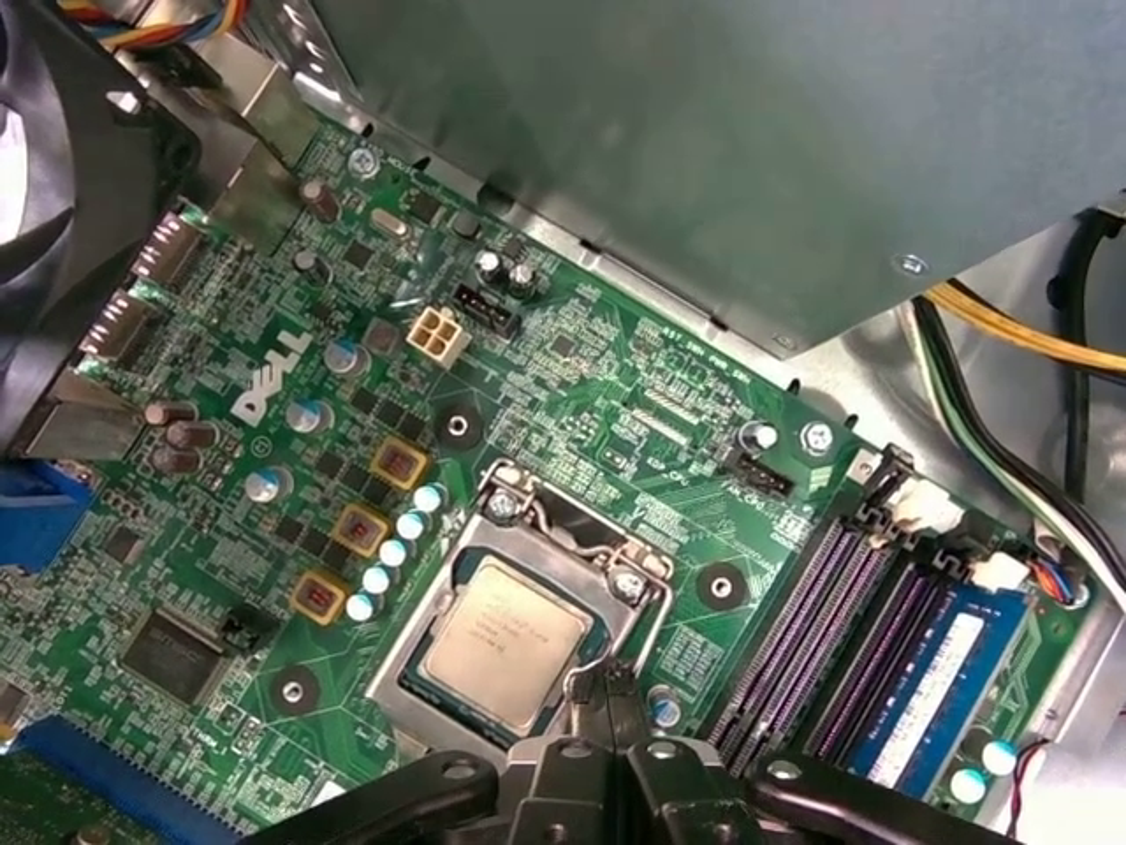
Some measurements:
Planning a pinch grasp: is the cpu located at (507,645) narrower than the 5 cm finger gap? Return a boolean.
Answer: true
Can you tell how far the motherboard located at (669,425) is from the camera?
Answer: about 17.5 cm
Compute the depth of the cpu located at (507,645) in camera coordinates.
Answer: about 16.5 cm
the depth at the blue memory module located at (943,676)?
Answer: about 14.9 cm
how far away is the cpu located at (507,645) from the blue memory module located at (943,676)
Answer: about 9.7 cm
